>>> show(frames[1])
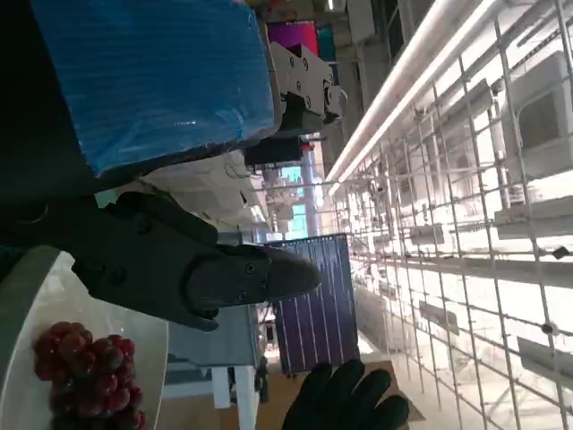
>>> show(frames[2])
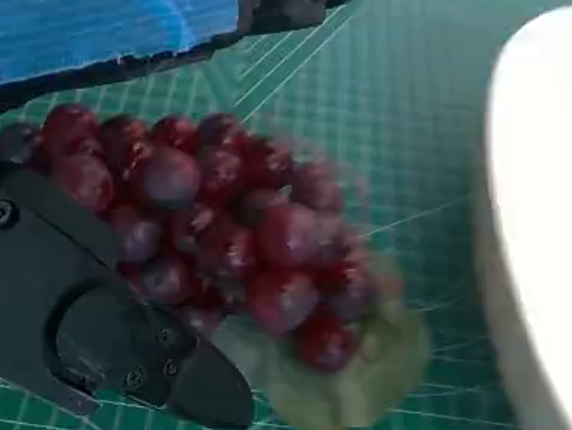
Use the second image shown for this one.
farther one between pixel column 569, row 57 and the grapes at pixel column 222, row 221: Pixel column 569, row 57
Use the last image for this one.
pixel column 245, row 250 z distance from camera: 16 cm
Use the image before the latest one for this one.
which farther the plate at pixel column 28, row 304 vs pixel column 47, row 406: Pixel column 47, row 406
